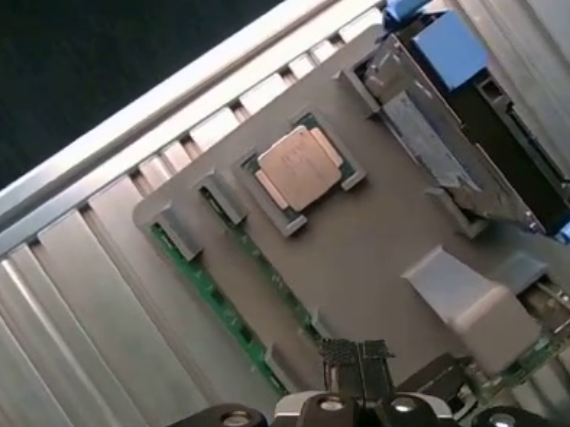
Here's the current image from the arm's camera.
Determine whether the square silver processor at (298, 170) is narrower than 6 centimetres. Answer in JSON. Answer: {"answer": true}
